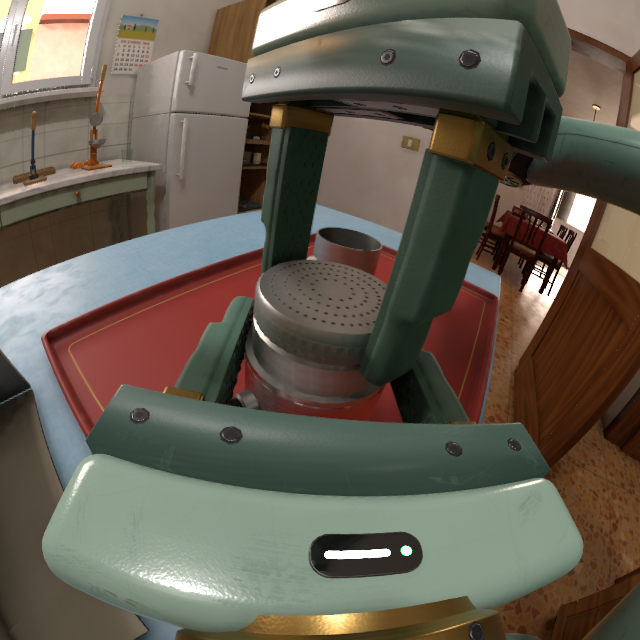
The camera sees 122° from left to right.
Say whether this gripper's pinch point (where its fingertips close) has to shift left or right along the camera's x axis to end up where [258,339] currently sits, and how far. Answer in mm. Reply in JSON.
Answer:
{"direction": "left", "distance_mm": 24}

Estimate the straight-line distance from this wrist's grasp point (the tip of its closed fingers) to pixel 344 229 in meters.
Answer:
0.200

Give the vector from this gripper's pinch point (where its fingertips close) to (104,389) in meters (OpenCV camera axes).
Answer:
(-0.154, 0.047, 0.020)

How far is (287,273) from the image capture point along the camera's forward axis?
0.126m

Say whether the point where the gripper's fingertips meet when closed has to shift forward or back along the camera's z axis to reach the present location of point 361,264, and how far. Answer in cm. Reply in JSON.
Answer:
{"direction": "forward", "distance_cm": 12.5}

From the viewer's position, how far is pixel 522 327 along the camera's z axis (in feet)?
7.411

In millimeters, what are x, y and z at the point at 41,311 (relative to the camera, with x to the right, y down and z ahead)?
(-301, -9, 225)

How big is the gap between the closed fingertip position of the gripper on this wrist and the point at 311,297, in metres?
0.042

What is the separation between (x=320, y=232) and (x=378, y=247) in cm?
6.3

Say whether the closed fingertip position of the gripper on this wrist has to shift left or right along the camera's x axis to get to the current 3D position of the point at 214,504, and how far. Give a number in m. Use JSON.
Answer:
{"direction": "left", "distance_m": 0.017}

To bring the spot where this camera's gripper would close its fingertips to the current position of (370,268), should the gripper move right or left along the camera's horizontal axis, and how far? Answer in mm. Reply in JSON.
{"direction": "right", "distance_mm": 49}

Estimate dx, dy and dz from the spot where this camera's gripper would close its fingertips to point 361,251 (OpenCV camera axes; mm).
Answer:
(38, -65, 116)

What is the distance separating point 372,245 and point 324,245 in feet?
0.216

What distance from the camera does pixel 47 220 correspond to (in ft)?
4.124

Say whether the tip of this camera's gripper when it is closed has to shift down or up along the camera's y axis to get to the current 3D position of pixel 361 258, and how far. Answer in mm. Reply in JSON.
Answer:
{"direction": "up", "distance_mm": 60}

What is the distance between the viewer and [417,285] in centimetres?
7.5

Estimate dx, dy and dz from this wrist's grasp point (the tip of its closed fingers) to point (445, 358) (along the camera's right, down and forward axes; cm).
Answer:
(12.6, 3.6, 12.8)

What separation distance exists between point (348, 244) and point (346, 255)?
2.65 inches

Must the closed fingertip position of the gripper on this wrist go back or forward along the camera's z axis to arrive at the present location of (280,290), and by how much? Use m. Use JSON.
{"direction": "back", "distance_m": 0.040}

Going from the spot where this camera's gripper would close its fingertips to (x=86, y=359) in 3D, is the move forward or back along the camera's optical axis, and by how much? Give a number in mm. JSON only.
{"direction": "forward", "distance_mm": 37}
